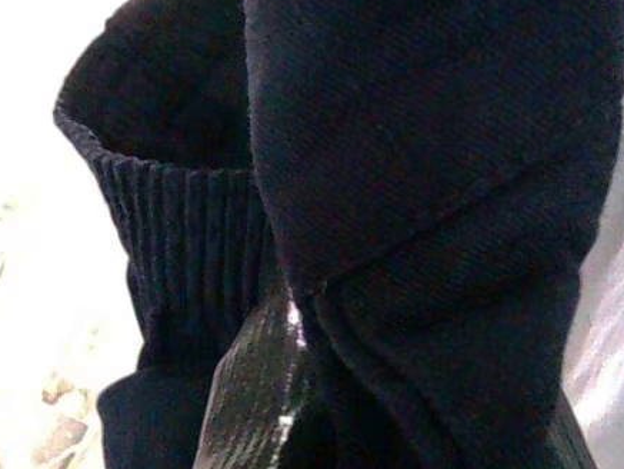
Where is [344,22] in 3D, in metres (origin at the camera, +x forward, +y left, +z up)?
(0.055, -0.003, 0.020)

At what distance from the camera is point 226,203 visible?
8.9cm

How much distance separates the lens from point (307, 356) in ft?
0.194

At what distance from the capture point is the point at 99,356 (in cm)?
90.2

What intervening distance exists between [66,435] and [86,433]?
0.028 metres

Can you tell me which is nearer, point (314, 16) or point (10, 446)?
point (314, 16)

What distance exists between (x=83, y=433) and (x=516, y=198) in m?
0.888

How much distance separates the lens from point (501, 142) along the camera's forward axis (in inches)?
2.14

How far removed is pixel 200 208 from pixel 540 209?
0.052m

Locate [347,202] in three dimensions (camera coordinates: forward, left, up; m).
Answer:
(0.058, -0.004, 0.003)

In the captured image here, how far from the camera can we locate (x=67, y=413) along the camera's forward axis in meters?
0.841

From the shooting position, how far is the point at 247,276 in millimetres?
98

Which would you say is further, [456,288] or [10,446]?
[10,446]

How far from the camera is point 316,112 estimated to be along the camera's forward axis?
0.057 metres

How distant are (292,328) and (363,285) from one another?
1.1 centimetres

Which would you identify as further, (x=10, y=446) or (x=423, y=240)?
(x=10, y=446)

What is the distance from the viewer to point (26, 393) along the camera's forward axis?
0.862 metres

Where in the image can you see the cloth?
[431, 172]
